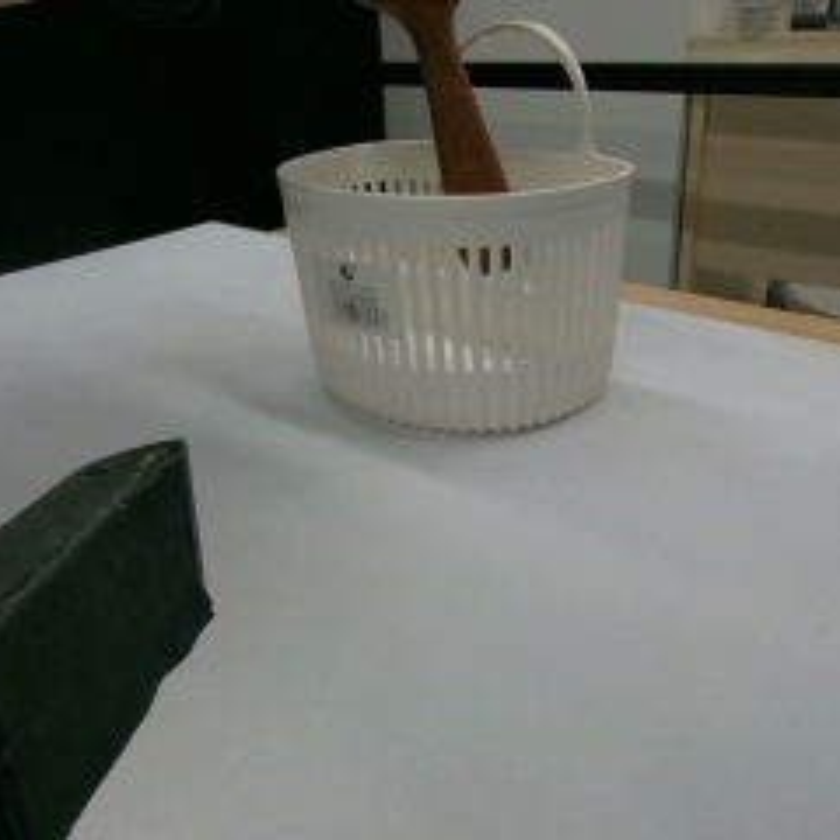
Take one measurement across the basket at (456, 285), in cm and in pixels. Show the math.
Real size ≈ 14.0 cm
Edges: (299, 268), (628, 202)
Apparent size = √((628 − 299)² + (268 − 202)²) = 336 px
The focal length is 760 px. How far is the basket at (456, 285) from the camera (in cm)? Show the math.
Distance = focal length × real size / apparent size = 760 × 14.0 / 336 = 31.7 cm
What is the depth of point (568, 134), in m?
1.53
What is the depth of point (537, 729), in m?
0.19
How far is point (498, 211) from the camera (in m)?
0.28
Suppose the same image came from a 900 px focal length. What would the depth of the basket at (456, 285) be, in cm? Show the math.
Distance = focal length × real size / apparent size = 900 × 14.0 / 336 = 37.5 cm
